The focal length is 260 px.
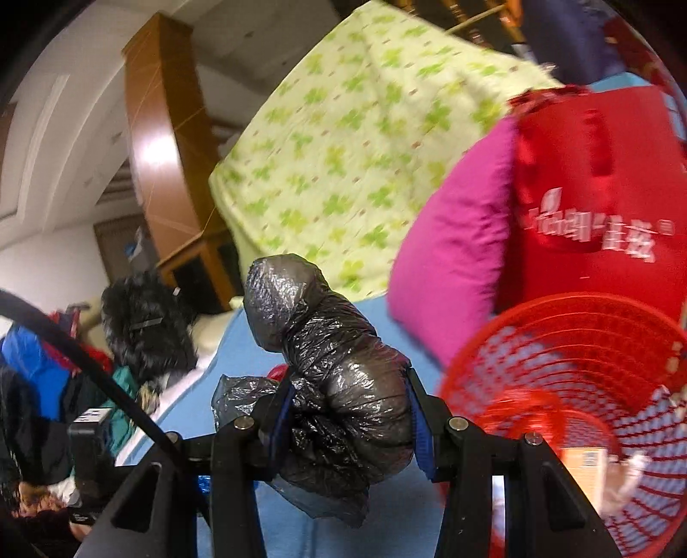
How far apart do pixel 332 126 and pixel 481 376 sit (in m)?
1.136

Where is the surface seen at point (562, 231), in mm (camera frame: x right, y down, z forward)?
(264, -88, 234)

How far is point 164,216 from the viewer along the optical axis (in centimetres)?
105.8

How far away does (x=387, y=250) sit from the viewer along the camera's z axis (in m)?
0.967

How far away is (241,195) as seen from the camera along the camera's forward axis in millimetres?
1120

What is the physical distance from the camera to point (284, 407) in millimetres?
88

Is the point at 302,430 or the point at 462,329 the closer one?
the point at 302,430

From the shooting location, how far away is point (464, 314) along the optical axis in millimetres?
334

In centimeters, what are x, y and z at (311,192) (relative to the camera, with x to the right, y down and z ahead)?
(-15.7, -47.4, 106.2)

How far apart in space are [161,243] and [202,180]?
39.2cm

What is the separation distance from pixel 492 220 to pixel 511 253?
85 millimetres

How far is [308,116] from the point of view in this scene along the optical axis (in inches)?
37.98

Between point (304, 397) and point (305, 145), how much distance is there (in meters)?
1.183

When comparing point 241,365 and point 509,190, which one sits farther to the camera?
point 241,365

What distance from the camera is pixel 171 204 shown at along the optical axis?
1.028 meters

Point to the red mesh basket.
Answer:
(558, 301)

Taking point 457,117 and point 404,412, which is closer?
point 404,412

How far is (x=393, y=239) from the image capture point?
3.162 feet

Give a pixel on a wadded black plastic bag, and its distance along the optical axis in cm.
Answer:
(331, 361), 10.3 cm
